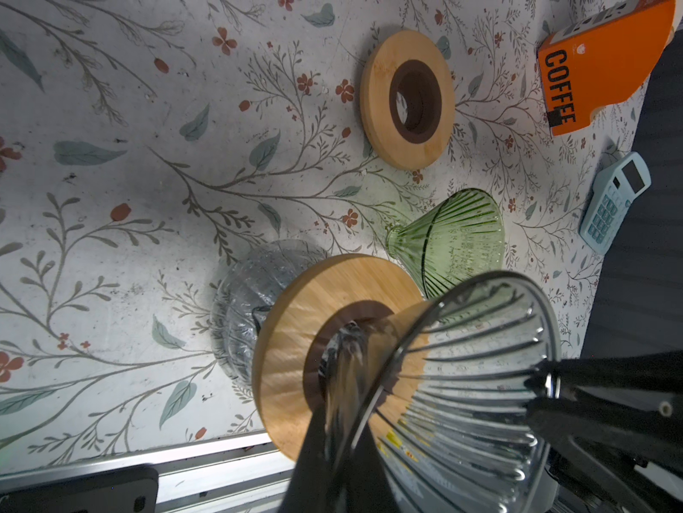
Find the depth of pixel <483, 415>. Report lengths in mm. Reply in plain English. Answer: Pixel <483, 415> sits 130 millimeters from the camera.
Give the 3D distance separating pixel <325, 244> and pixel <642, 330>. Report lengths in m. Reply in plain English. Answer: The straight-line distance between pixel <325, 244> and pixel <642, 330> is 0.73 meters.
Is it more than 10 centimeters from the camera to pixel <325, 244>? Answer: Yes.
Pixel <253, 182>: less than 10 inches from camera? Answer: Yes.
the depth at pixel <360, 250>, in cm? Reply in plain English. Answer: Pixel <360, 250> is at a depth of 27 centimeters.
